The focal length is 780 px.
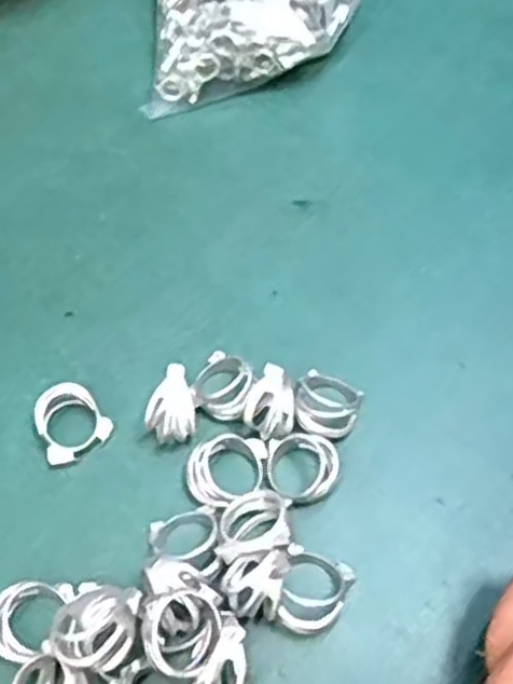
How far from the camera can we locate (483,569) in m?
0.254

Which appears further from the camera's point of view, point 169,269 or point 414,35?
point 414,35

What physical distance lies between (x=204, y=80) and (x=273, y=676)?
239mm

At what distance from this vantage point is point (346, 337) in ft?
0.957

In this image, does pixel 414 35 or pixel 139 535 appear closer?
pixel 139 535

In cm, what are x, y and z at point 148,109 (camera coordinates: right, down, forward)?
(-4.9, -10.5, 34.5)

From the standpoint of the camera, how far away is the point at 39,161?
33.1 centimetres

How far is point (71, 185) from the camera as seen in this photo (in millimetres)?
326

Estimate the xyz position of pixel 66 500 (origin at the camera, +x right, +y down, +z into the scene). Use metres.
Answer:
(-0.065, 0.053, 0.265)

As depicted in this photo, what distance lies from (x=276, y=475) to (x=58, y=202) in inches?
5.80

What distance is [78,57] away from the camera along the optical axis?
36.1 cm

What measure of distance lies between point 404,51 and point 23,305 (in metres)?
0.211

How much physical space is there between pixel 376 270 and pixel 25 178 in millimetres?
153

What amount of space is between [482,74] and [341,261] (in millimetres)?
123

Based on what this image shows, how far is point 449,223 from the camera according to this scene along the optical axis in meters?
0.318

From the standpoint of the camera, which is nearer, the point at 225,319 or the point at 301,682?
the point at 301,682

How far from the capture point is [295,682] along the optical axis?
0.239 m

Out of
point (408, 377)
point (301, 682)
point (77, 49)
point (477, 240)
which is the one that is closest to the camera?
point (301, 682)

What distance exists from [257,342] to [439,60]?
170 mm

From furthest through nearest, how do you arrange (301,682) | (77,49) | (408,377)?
1. (77,49)
2. (408,377)
3. (301,682)

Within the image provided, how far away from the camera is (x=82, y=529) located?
25.9cm

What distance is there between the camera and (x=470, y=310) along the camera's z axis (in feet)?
0.981

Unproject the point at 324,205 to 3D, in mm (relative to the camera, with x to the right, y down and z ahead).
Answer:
(28, -56, 319)
